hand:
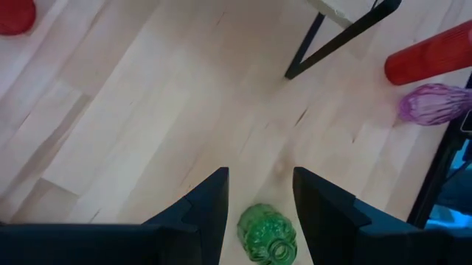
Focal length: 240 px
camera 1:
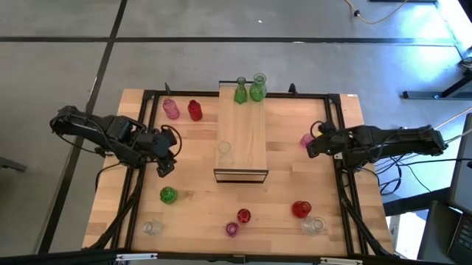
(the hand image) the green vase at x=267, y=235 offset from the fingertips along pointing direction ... 0.113 metres
